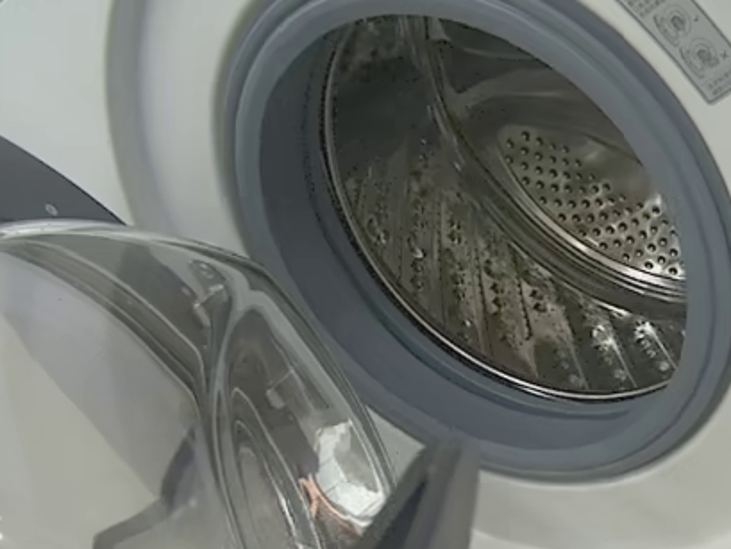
Input: Which one's further back, point [363, 217] or point [254, 170]?
Output: Point [363, 217].
Input: I'm wondering how far point [254, 170] is from point [474, 431].
Output: ~20.4 cm.
Input: How far does the camera sit from point [358, 367]?
Output: ~57.7 cm.
Input: Where along the depth axis is point [247, 63], counting from the camera?
Output: ~51.7 cm.
Input: What's the distance from my viewpoint to point [474, 431]?
Output: ~55.8 cm.
Input: Checking: how far is point [560, 437] from my camera right now?
Output: ~54.3 cm.
Input: Camera-to-point [251, 224] range?
Output: ~57.4 cm.
